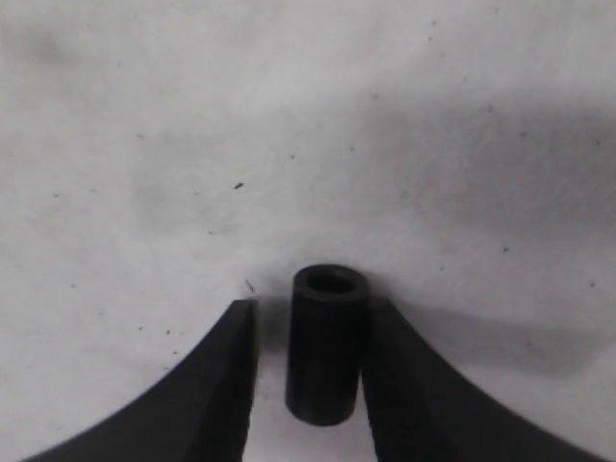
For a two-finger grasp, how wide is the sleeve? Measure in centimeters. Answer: 1.8 centimetres
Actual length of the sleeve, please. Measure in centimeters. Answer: 3.7 centimetres
